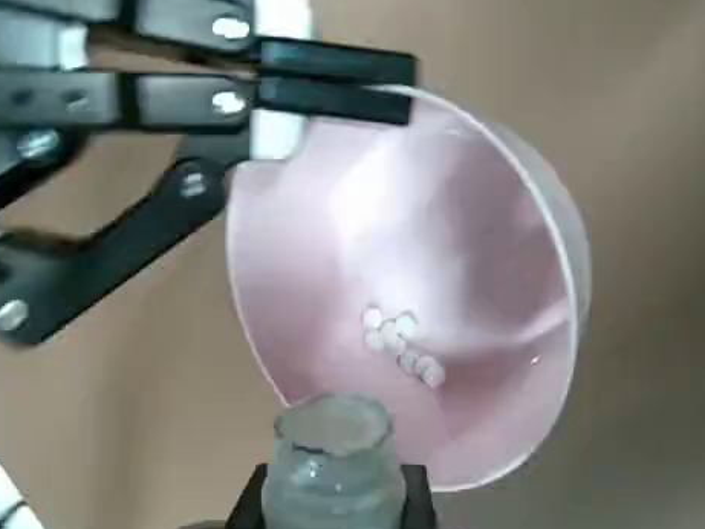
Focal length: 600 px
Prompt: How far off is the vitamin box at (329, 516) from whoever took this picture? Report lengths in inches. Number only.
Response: 4.7

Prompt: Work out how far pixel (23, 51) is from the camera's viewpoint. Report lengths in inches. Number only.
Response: 4.7

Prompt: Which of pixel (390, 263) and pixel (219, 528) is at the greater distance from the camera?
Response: pixel (390, 263)

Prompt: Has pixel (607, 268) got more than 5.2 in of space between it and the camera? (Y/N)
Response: Y

